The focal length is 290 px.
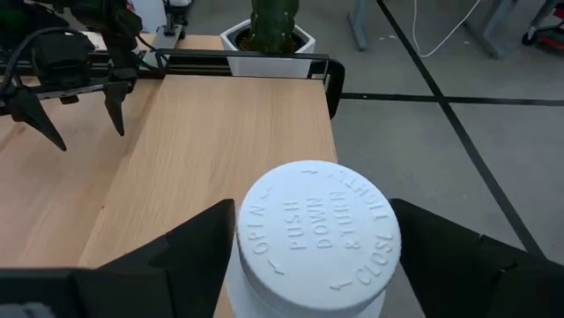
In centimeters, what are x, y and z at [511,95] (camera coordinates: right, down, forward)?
(170.2, -48.6, 210.1)

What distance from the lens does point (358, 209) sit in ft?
0.297

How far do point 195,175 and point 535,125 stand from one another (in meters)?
2.419

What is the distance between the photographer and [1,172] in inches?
16.48

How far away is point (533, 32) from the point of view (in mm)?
2588

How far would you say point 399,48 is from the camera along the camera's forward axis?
246.7 centimetres

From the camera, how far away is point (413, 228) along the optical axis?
0.288ft

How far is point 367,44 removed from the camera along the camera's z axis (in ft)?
8.146

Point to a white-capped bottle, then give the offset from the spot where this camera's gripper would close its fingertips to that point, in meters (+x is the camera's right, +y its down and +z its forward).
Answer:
(317,231), offset (0.000, 0.002, -0.024)

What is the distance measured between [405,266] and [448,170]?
5.699ft

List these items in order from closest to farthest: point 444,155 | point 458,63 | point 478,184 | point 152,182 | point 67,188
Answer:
1. point 152,182
2. point 67,188
3. point 478,184
4. point 444,155
5. point 458,63

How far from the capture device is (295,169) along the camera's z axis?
10.0 cm

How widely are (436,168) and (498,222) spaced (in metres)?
0.386

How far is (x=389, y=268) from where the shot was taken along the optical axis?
79 mm

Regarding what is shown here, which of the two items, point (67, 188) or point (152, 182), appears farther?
point (67, 188)

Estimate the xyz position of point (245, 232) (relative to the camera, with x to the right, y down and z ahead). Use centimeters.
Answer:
(-1.1, 2.1, 8.5)

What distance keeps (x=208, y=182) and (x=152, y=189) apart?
47 millimetres

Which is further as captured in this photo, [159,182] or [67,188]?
[67,188]
